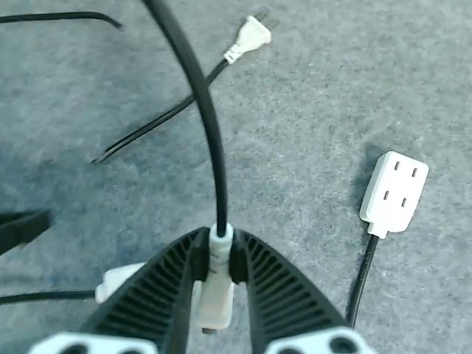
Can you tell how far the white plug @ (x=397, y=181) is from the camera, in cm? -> 21.8
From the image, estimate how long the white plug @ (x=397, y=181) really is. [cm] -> 5.6
